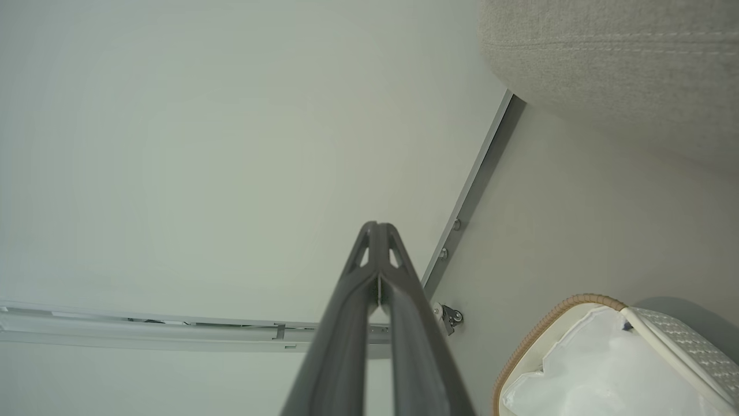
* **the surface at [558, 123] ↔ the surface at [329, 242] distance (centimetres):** 59.9
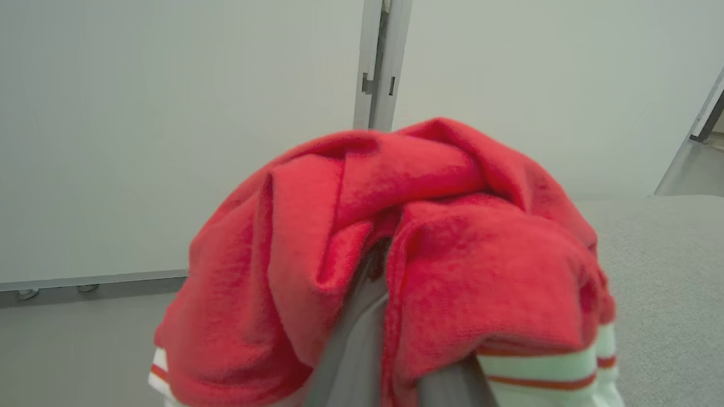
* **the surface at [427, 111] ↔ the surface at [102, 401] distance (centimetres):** 77.4
